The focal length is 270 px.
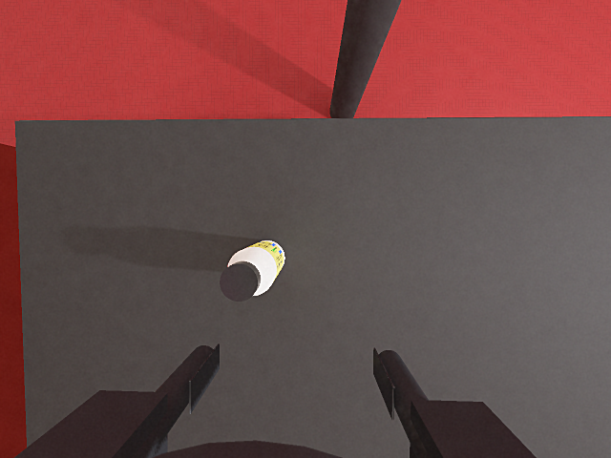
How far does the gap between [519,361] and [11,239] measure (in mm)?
857

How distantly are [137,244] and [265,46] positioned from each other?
896 millimetres

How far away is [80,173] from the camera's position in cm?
34.7

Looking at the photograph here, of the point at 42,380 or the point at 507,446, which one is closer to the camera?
the point at 507,446

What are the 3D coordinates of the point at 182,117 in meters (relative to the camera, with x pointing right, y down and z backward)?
(-0.438, -0.397, -0.962)

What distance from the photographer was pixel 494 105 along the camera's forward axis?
93.4 centimetres

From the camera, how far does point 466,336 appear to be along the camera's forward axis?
342 millimetres

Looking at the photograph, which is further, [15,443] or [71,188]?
[15,443]

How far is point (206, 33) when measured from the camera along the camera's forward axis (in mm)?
949

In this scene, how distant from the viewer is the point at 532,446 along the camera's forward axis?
345 mm

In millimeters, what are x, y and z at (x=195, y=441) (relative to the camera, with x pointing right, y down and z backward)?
(-146, 281, -356)

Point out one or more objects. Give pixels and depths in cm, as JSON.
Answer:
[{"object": "bottle", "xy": [247, 274], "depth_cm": 21.0}]

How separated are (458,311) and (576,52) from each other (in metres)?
1.174

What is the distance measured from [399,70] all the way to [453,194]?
31.55 inches

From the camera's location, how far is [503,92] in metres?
0.932

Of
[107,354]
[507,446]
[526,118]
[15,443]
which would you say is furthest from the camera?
[15,443]

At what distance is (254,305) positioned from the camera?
347 millimetres

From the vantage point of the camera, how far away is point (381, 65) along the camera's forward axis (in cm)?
93.9
